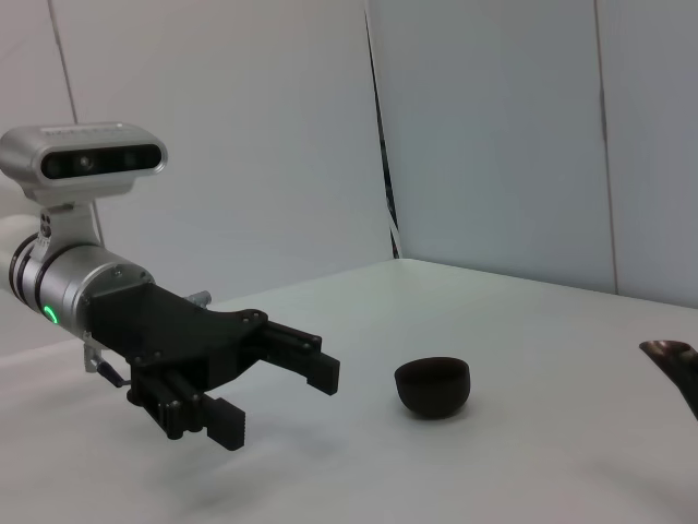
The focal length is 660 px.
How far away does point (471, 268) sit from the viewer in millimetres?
856

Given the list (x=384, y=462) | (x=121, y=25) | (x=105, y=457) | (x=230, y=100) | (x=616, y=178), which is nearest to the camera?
(x=384, y=462)

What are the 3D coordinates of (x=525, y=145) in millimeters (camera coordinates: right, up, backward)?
(183, 128, -720)

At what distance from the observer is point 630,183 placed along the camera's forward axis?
61.8 centimetres

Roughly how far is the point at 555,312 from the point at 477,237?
0.710ft

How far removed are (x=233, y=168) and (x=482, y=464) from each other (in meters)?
0.57

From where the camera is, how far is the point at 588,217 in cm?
67.1

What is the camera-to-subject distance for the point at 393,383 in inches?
20.20

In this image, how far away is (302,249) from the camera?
915mm

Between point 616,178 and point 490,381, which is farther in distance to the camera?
point 616,178

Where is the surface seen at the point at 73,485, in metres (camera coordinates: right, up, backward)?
(-0.178, -0.140, -0.420)

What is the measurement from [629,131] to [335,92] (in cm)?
42.0

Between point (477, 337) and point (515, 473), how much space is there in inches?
9.15

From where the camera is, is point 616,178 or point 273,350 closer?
point 273,350

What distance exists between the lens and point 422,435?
0.42 metres

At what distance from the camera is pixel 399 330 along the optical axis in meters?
0.64

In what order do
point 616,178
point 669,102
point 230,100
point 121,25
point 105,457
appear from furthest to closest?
point 230,100
point 121,25
point 616,178
point 669,102
point 105,457

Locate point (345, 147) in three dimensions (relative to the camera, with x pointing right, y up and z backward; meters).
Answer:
(-0.016, 0.161, -0.921)

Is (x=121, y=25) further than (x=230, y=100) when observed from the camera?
No

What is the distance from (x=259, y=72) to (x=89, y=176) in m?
0.50

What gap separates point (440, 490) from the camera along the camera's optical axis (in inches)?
14.05

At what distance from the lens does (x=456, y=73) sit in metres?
0.78

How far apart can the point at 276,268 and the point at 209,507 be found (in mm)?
546
